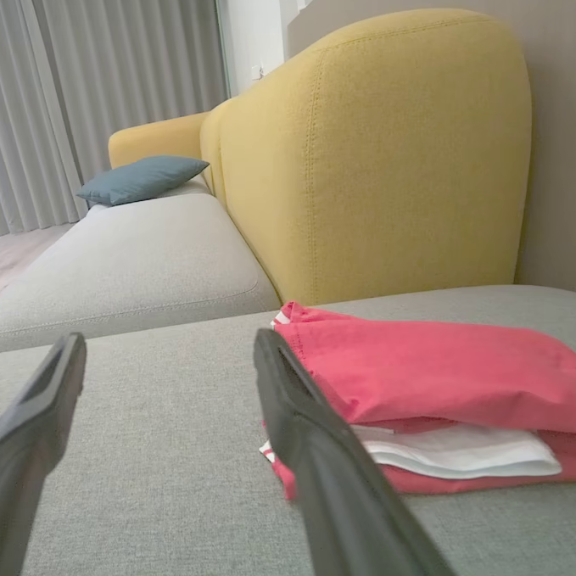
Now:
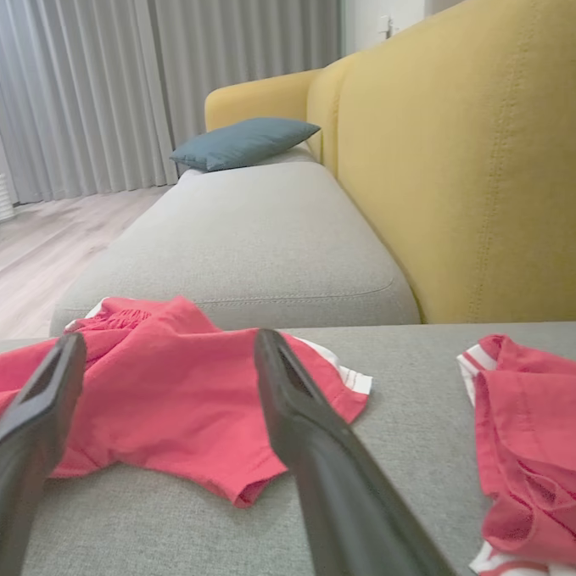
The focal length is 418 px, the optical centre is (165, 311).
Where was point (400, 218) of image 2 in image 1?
[263, 233]
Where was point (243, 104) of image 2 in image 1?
[144, 144]
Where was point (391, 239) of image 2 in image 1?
[260, 252]
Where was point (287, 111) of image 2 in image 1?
[181, 149]
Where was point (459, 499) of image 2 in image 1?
[260, 412]
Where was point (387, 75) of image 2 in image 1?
[245, 117]
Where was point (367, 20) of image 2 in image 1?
[244, 69]
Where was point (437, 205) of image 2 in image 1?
[280, 219]
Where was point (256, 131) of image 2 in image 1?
[153, 168]
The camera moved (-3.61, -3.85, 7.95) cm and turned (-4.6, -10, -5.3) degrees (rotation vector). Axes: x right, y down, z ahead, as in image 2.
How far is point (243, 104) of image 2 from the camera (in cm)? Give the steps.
Same point in image 1: (144, 144)
Lens distortion: small
Without the rotation = (144, 144) rotated by (4.6, 10, 5.3) degrees = (236, 104)
Shift in x = 236 − 243 = -7 px, too small to triangulate
Depth by eye ≈ 258.2 cm
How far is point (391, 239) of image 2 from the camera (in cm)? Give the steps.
Same point in image 1: (260, 252)
Lens distortion: small
Without the rotation = (260, 252) rotated by (4.6, 10, 5.3) degrees = (350, 226)
Shift in x = 350 − 391 = -41 px
Pixels from centre = 350 − 165 = 185 px
Depth = (focal length × move right − pixels from centre × move ahead) / shift = (418 × (-3.61) − 185 × 7.95) / (-41) = (-1508.98 − 1470.75) / (-41) = -2979.73 / (-41) = 72.7 cm
